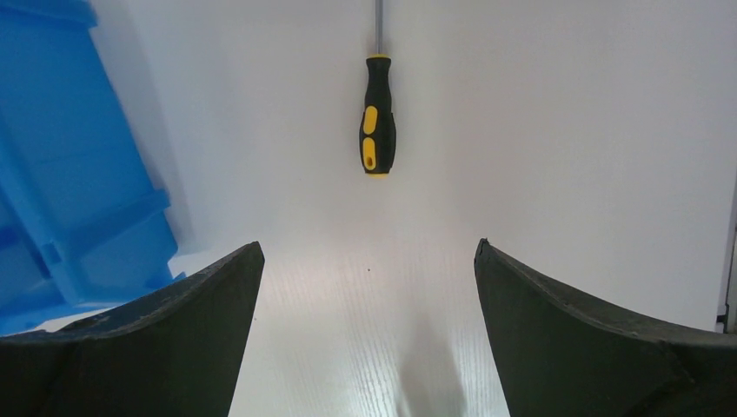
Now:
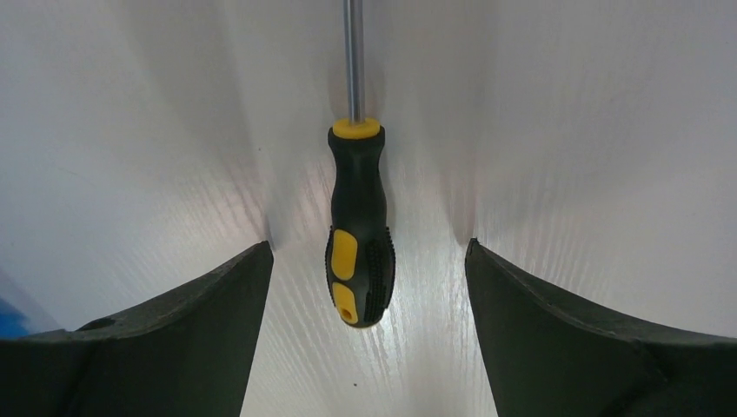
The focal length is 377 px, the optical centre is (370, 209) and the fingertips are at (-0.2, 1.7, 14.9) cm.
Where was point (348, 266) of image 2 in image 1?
[371, 125]
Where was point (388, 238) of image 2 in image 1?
[392, 117]
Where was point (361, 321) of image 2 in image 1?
[377, 165]
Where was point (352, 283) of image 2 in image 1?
[373, 136]
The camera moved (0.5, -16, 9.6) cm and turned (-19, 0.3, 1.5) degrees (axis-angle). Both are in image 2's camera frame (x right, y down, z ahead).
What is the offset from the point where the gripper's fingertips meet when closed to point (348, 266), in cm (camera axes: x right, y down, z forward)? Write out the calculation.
Match in image 1: (371, 125)
Lens distortion: small
Without the rotation = (371, 125) rotated by (19, -0.3, -1.5) degrees = (365, -23)
Parallax in y = -23 − 266 = -289 px
Pixels from centre = -23 − 209 = -232 px
Depth = (focal length × move down − pixels from centre × move ahead) ÷ parallax = (377 × (-16) − (-232) × 9.6) ÷ (-289) = (-6032 − (-2227.2)) ÷ (-289) = -3804.8 ÷ (-289) = 13.2 cm
Right of the camera = (x − centre x) × depth ÷ focal length = (348 − 370) × 13.2 ÷ 377 = -0.8 cm
Down from the camera = (y − centre y) × depth ÷ focal length = (266 − 209) × 13.2 ÷ 377 = 2.0 cm
From the fingertips = (right, down, depth) − fingertips = (-0.8, 2.0, 13.2) − (-0.2, 1.7, 14.9) = (-0.6, 0.3, -1.7) cm
Would the fingertips close on that exact spot? maybe
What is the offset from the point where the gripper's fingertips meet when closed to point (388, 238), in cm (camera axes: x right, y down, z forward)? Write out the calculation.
Match in image 1: (392, 117)
Lens distortion: small
Without the rotation = (392, 117) rotated by (19, -0.3, -1.5) degrees = (389, -34)
Parallax in y = -34 − 238 = -272 px
Pixels from centre = -34 − 209 = -243 px
Depth = (focal length × move down − pixels from centre × move ahead) ÷ parallax = (377 × (-16) − (-243) × 9.6) ÷ (-272) = (-6032 − (-2332.8)) ÷ (-272) = -3699.2 ÷ (-272) = 13.6 cm
Right of the camera = (x − centre x) × depth ÷ focal length = (388 − 370) × 13.6 ÷ 377 = 0.6 cm
Down from the camera = (y − centre y) × depth ÷ focal length = (238 − 209) × 13.6 ÷ 377 = 1.0 cm
From the fingertips = (right, down, depth) − fingertips = (0.6, 1.0, 13.6) − (-0.2, 1.7, 14.9) = (0.8, -0.7, -1.3) cm
Would the fingertips close on that exact spot? maybe
